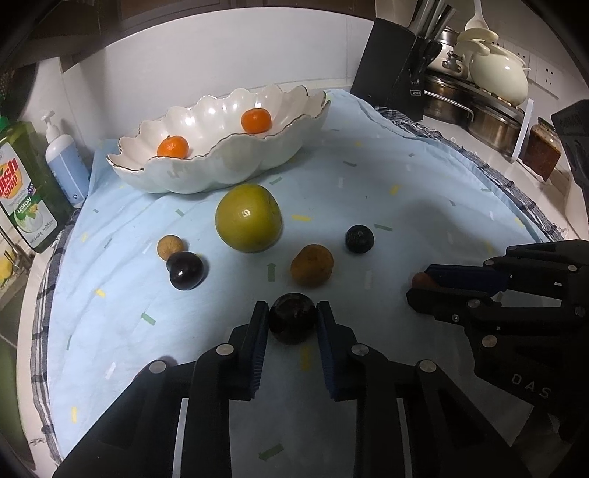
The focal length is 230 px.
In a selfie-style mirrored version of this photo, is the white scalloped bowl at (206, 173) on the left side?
No
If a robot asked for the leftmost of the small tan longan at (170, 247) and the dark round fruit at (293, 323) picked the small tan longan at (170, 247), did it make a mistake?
No
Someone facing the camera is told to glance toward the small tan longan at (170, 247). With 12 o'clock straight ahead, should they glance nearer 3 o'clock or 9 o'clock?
3 o'clock
